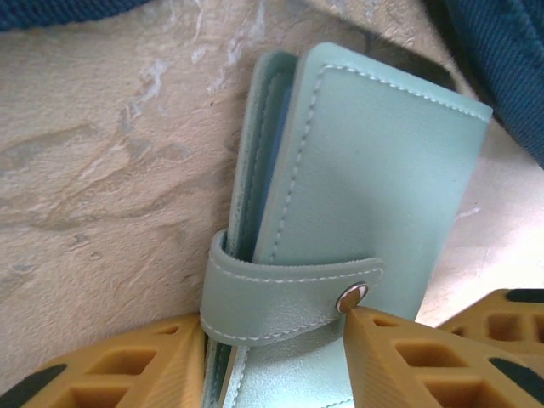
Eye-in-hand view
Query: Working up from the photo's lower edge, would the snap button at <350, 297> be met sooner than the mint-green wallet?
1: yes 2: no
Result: 1
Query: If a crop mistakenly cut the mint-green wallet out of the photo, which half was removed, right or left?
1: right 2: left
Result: 1
